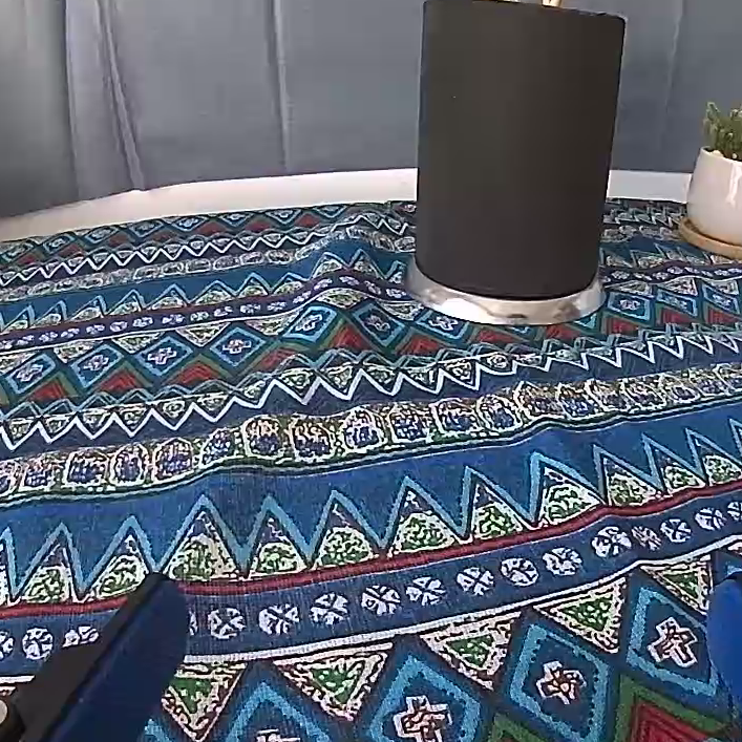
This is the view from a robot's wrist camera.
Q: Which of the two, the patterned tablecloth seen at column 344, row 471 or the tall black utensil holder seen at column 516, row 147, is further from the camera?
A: tall black utensil holder
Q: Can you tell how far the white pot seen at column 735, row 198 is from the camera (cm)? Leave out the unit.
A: 44.7
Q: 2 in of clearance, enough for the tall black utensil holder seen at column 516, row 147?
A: No.
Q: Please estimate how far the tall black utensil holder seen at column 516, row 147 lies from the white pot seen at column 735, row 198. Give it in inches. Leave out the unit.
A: 9.6
